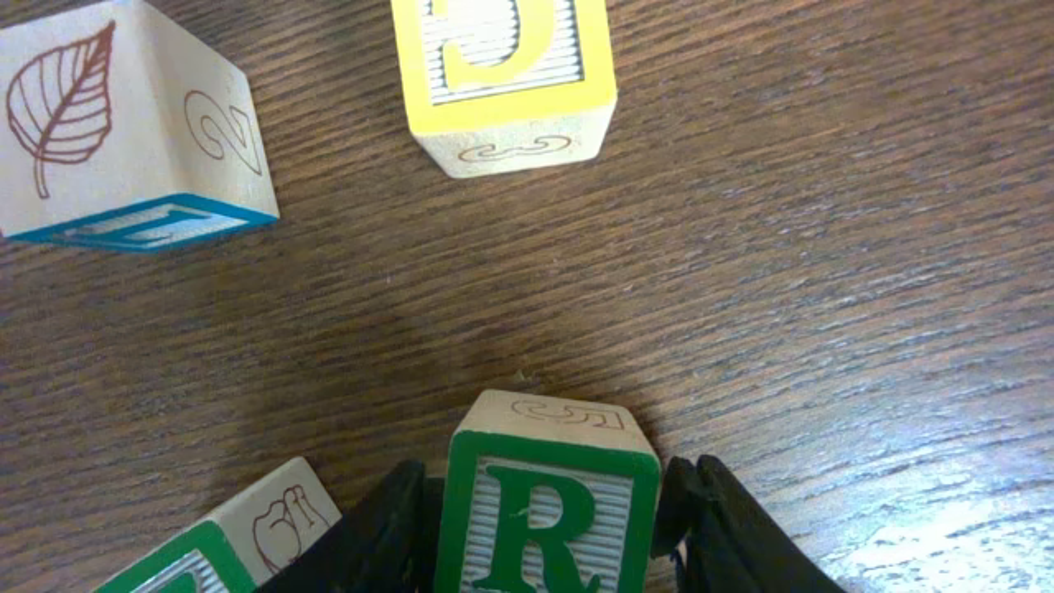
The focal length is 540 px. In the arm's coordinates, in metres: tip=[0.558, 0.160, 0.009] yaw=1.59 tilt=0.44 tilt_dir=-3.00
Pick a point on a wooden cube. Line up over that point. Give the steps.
Wooden cube: at (554, 475)
Spot straight below the gripper: (521, 491)
Gap right in the picture ~ 0.005 m
Gap up in the picture ~ 0.009 m
Picture right, in the arm's axes = (cos(yaw), sin(yaw)) = (cos(1.59), sin(1.59)) = (-0.019, 1.000)
Picture up, in the arm's axes = (-sin(yaw), cos(yaw)) = (-1.000, -0.019)
Move = gap right * picture right + gap up * picture up = 0.005 * (-0.019, 1.000) + 0.009 * (-1.000, -0.019) = (-0.009, 0.005) m
Target = tip + move = (0.558, 0.160) + (-0.009, 0.005) = (0.549, 0.165) m
Length of the move = sqrt((-0.009)**2 + 0.005**2) = 0.010 m
Lined up to begin with (within 0.02 m)? 0.010 < 0.02, so yes
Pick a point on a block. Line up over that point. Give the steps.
Block: at (506, 66)
Spot straight below the gripper: (521, 491)
Gap right in the picture ~ -0.002 m
Gap up in the picture ~ 0.070 m
Picture right, in the arm's axes = (cos(yaw), sin(yaw)) = (cos(1.59), sin(1.59)) = (-0.019, 1.000)
Picture up, in the arm's axes = (-sin(yaw), cos(yaw)) = (-1.000, -0.019)
Move = gap right * picture right + gap up * picture up = -0.002 * (-0.019, 1.000) + 0.070 * (-1.000, -0.019) = (-0.070, -0.003) m
Target = tip + move = (0.558, 0.160) + (-0.070, -0.003) = (0.488, 0.157) m
Length of the move = sqrt((-0.070)**2 + (-0.003)**2) = 0.070 m
Lined up to begin with (within 0.02 m)? 0.070 >= 0.02, so no
